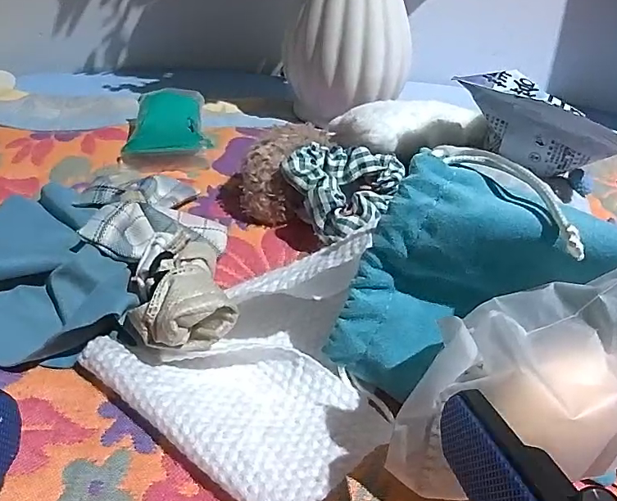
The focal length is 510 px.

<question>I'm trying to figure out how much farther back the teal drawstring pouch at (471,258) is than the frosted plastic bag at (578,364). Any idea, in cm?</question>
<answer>About 3.1 centimetres</answer>
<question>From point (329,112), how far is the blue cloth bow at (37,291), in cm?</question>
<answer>About 22.7 centimetres</answer>
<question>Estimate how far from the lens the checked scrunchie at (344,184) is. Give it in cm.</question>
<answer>About 24.5 centimetres</answer>
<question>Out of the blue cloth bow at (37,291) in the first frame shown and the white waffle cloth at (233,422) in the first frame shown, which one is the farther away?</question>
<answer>The blue cloth bow</answer>
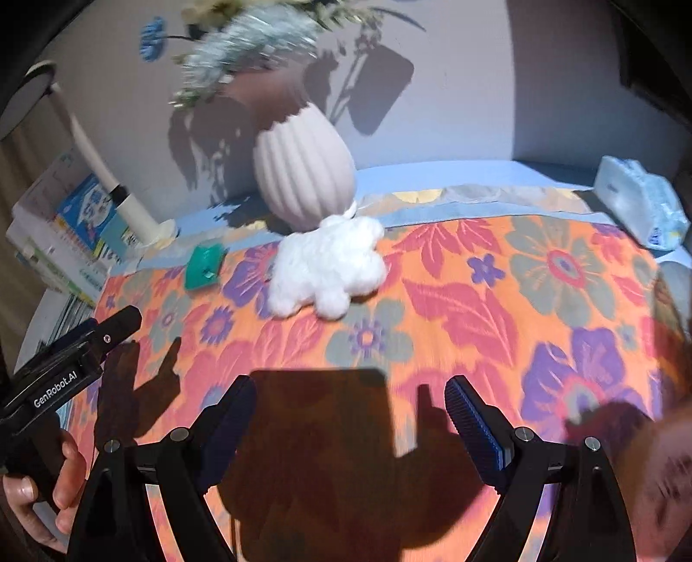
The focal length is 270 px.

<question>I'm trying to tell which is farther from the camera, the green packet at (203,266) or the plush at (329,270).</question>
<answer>The green packet</answer>
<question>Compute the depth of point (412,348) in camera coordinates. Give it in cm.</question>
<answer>About 16.2 centimetres</answer>
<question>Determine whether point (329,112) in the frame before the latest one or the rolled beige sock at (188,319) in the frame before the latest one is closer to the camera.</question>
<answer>The rolled beige sock at (188,319) in the frame before the latest one</answer>
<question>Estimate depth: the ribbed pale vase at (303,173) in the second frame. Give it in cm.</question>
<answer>About 19.4 centimetres</answer>
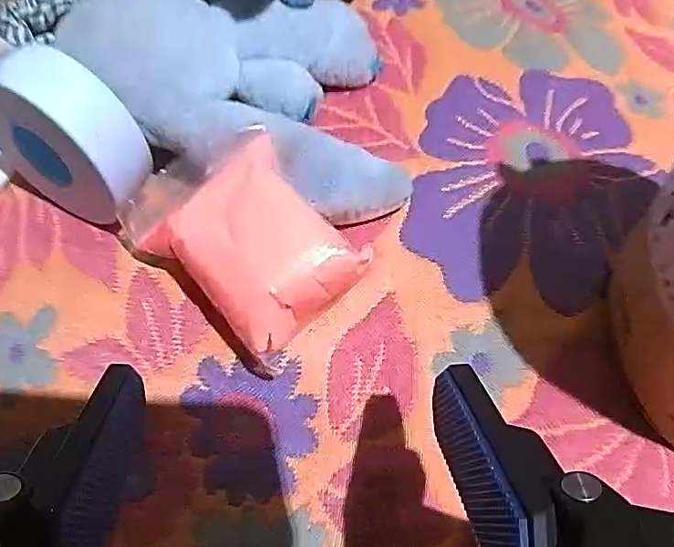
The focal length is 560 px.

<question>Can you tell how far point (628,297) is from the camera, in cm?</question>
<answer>About 14.9 centimetres</answer>
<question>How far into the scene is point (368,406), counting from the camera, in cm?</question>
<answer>About 15.4 centimetres</answer>
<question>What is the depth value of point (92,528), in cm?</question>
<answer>About 7.8 centimetres</answer>
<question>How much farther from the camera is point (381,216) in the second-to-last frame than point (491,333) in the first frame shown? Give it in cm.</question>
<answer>11.4 centimetres</answer>
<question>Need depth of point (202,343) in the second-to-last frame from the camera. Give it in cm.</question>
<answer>About 21.2 centimetres</answer>
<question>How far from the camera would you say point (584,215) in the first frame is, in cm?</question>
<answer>About 13.9 centimetres</answer>
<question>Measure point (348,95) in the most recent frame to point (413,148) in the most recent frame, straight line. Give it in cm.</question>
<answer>About 3.9 centimetres</answer>
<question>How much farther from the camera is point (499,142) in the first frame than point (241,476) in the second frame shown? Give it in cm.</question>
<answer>10.3 centimetres</answer>
